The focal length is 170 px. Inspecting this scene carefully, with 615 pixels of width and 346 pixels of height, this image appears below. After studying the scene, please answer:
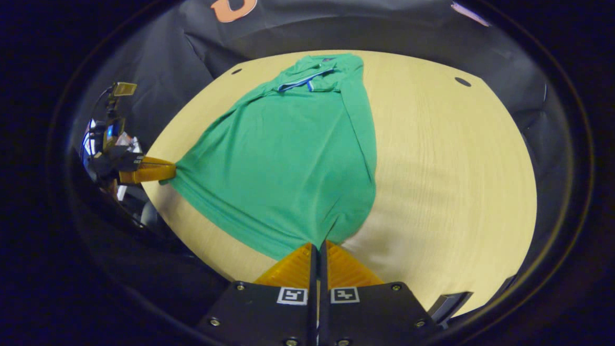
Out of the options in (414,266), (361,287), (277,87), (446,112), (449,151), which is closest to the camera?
(361,287)

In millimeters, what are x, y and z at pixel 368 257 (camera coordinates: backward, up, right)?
(-139, -95, 59)

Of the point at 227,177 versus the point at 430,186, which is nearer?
the point at 430,186

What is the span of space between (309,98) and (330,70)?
12.8cm

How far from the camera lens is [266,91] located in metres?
0.33

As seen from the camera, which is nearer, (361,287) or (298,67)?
(361,287)

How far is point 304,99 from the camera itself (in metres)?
0.29

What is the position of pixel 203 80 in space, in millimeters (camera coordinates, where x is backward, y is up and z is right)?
(-609, 535, -542)

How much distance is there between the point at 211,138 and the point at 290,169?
20.9cm

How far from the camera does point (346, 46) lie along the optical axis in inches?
17.30

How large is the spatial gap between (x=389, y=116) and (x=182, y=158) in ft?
1.33

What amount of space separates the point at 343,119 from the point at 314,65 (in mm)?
242

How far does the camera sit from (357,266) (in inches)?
3.78

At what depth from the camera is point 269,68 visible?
45.8cm

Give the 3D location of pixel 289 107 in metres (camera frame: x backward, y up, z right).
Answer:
(-0.285, 0.134, -0.033)

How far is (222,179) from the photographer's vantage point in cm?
23.3

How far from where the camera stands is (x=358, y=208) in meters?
0.17

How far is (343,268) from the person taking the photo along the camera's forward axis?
0.10 m

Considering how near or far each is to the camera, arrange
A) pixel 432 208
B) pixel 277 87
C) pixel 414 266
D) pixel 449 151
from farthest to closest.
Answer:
1. pixel 277 87
2. pixel 449 151
3. pixel 432 208
4. pixel 414 266

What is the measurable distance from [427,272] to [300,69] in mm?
501

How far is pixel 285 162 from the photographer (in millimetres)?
223

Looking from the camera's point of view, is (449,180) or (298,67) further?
(298,67)

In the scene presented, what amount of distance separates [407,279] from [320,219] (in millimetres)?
123
